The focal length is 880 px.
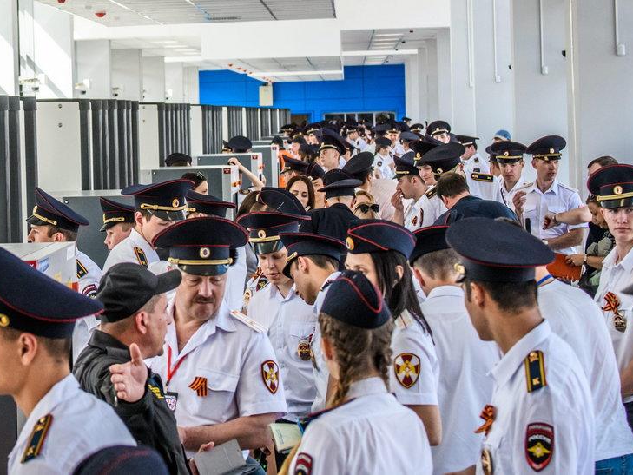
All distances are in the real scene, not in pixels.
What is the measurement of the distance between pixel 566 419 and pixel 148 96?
56.2 feet

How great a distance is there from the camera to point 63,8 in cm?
1000

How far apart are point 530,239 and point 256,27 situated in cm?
1480

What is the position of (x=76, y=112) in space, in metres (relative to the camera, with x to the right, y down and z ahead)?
(-1.71, -0.89, 6.26)

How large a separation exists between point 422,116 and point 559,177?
16511mm

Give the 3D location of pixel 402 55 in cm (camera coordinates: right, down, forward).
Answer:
(289, -614, 2961)

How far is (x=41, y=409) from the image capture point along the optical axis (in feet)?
6.07

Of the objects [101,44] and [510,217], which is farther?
[101,44]

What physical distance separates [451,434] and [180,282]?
105 cm

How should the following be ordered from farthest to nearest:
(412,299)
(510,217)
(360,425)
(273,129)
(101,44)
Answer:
(273,129), (101,44), (510,217), (412,299), (360,425)

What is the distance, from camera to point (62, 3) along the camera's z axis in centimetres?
958

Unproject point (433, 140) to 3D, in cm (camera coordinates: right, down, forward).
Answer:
(109, -91, 819)

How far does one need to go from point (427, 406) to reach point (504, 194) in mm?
5361

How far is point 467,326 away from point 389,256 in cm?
36

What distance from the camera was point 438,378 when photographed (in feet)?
9.26

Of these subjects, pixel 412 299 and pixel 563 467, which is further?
pixel 412 299

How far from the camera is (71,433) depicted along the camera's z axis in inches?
70.6

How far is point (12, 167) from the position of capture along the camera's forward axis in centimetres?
481

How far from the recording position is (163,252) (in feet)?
14.2

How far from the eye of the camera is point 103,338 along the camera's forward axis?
8.37ft

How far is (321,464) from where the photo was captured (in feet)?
6.46

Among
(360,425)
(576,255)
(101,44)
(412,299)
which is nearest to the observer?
(360,425)

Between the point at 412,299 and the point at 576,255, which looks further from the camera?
the point at 576,255
